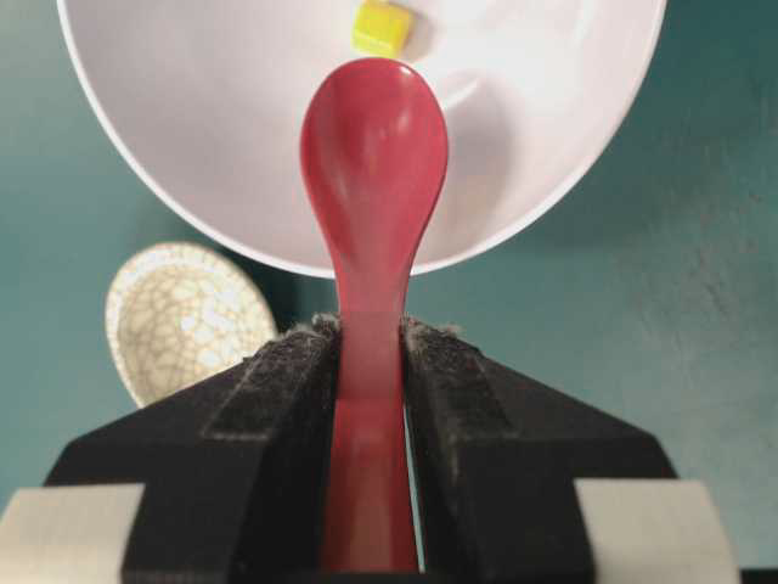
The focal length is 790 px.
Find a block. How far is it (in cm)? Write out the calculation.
Location: (379, 27)
Edges: (354, 21), (408, 38)
Size in the image = √((408 − 354)² + (38 − 21)²) = 57 px
Physical size ≈ 1.6 cm
Depth = focal length × physical size / size in the image = 790 × 1.6 / 57 = 22.2 cm
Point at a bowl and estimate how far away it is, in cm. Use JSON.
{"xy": [184, 122], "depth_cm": 21.8}
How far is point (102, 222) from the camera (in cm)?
29.6
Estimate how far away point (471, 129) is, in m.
0.23
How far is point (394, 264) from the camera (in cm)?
16.8
